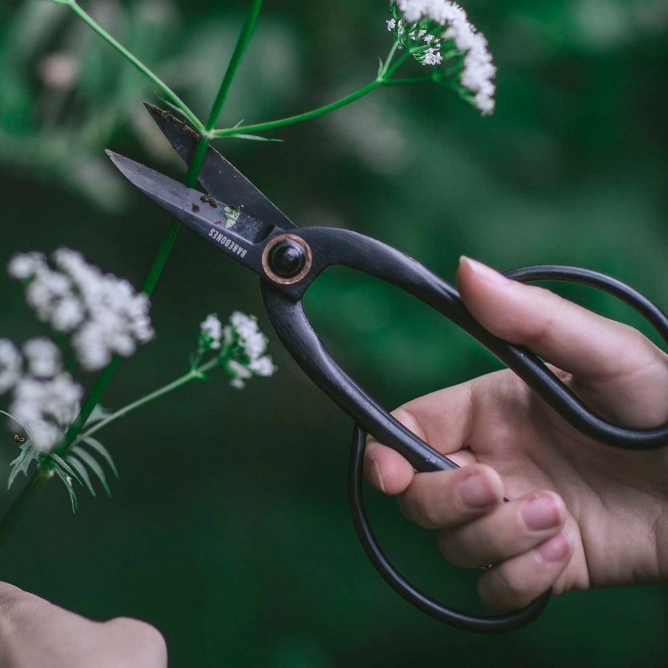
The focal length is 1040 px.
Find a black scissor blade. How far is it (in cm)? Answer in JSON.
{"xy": [200, 212], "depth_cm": 30.5}
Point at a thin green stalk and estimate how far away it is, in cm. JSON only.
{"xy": [331, 106], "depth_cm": 27.4}
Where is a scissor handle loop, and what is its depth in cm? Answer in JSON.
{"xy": [406, 585], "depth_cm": 32.3}
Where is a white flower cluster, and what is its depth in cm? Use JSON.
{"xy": [85, 305], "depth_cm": 27.1}
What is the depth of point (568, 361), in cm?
33.1
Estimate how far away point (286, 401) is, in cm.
44.5
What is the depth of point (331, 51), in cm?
41.9
